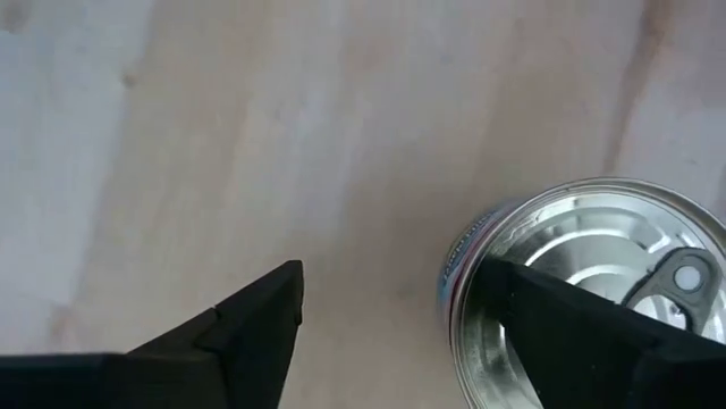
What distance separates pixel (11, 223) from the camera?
5.1 inches.
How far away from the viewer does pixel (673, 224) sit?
3.9 inches.
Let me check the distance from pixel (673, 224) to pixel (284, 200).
4.5 inches.
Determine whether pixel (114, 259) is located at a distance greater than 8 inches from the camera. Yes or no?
No.
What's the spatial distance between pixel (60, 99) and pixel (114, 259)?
2.2 inches.
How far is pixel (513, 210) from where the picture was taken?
4.1 inches.
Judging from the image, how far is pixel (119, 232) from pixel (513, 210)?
5.1 inches.
